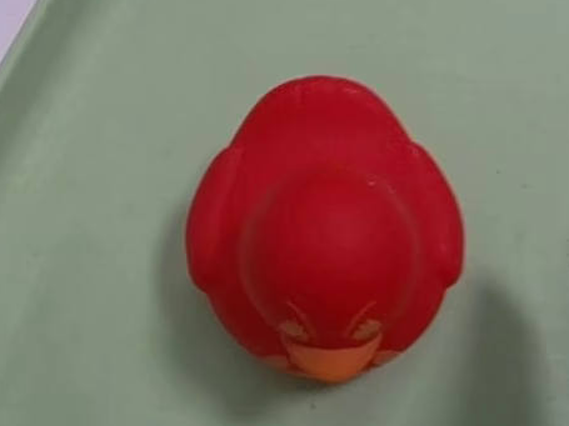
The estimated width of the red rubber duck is four centimetres.
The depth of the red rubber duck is eleven centimetres.
